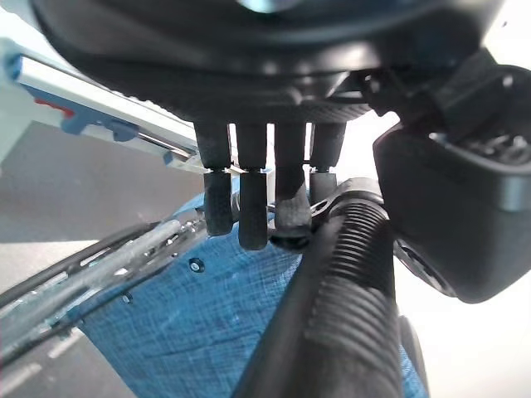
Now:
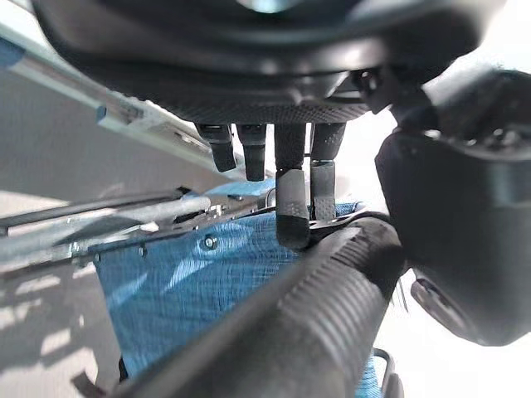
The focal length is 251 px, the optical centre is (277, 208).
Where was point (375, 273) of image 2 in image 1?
on the gripper
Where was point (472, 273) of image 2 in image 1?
on the gripper
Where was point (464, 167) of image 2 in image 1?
on the gripper
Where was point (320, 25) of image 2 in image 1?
on the gripper
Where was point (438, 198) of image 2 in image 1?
on the gripper
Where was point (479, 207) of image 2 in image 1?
on the gripper
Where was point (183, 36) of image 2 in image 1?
on the gripper
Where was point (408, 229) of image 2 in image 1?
on the gripper
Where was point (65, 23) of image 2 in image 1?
on the gripper
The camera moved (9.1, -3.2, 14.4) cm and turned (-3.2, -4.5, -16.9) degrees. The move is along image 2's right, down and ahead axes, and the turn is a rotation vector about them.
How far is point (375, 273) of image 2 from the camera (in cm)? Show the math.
Match in image 1: it moves with the camera, so can't triangulate
Depth ~ 7.4 cm
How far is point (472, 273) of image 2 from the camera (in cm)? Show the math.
Match in image 1: it moves with the camera, so can't triangulate
Depth ~ 6.2 cm
